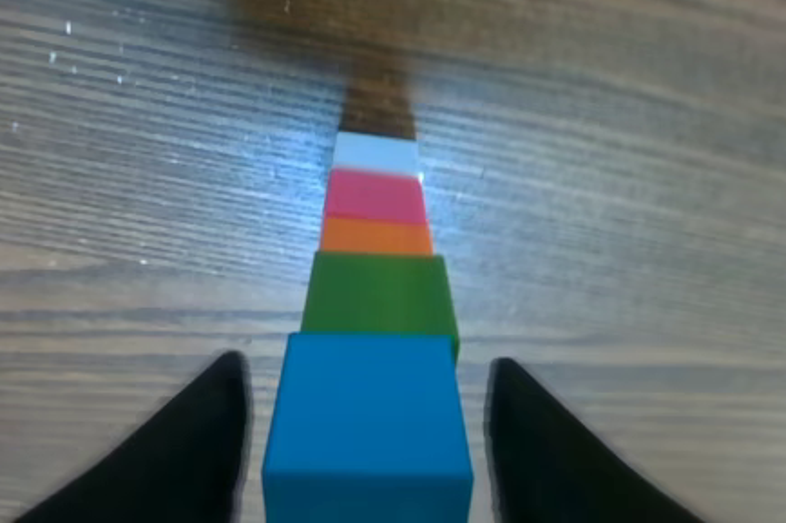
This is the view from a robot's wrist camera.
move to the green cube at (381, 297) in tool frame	right by 0.002 m, up by 0.010 m, forward by 0.011 m
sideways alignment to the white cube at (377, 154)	right by 0.002 m
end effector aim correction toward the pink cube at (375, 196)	right by 0.001 m, up by 0.007 m
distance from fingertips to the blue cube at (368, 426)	0.026 m
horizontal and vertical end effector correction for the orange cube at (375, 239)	right by 0.001 m, up by 0.009 m
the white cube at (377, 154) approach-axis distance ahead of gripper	0.085 m
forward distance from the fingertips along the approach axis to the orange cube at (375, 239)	0.032 m
